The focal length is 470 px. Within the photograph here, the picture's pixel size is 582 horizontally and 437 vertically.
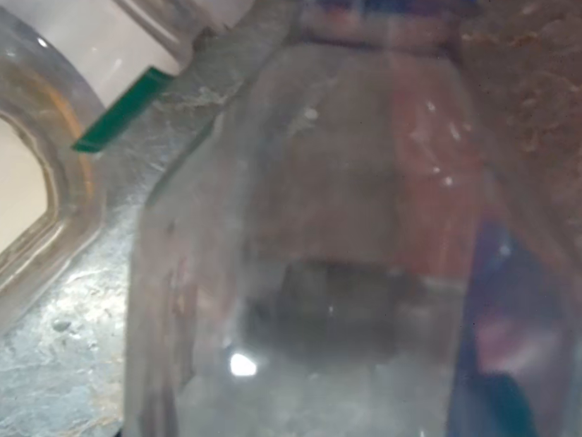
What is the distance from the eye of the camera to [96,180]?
11.7 cm

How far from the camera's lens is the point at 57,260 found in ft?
0.406

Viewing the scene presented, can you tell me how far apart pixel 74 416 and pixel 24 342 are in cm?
2.3

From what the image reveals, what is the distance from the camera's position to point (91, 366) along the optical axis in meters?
0.132

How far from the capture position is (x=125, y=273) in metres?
0.124

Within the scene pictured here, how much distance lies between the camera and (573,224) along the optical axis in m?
0.117

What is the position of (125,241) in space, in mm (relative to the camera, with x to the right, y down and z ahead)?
(-41, 4, 122)

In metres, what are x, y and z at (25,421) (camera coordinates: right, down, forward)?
(-0.069, 0.048, 0.137)

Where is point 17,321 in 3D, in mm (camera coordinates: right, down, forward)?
(-69, 23, 129)

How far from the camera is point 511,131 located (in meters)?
0.111

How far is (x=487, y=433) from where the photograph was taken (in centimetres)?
6.3

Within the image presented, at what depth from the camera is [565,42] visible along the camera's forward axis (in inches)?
4.13

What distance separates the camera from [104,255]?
123 mm
